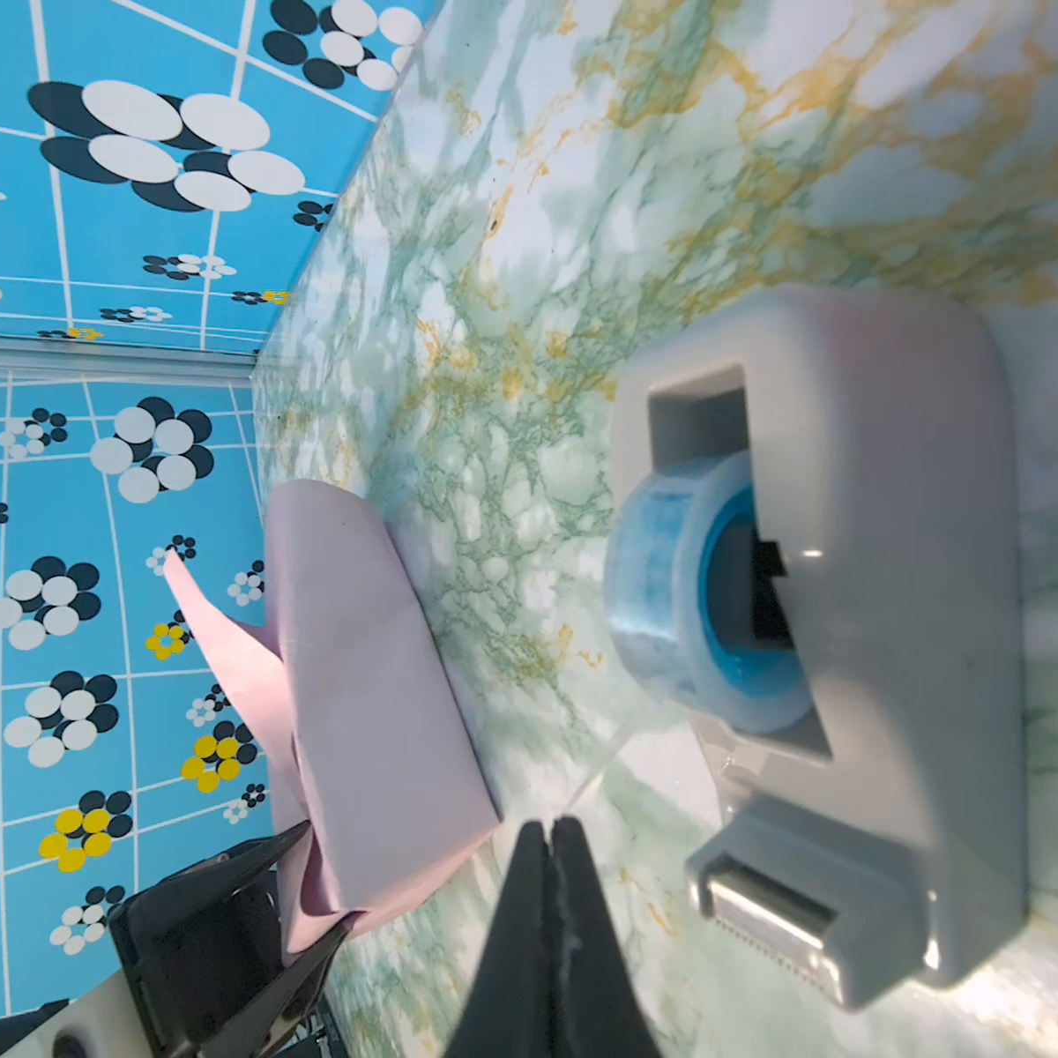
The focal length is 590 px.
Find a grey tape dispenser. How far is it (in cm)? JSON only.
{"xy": [809, 589], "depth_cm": 9.1}
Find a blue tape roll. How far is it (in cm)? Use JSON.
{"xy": [692, 501], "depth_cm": 9.5}
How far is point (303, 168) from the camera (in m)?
0.464
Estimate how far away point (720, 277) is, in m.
0.157
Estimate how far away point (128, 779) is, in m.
0.793
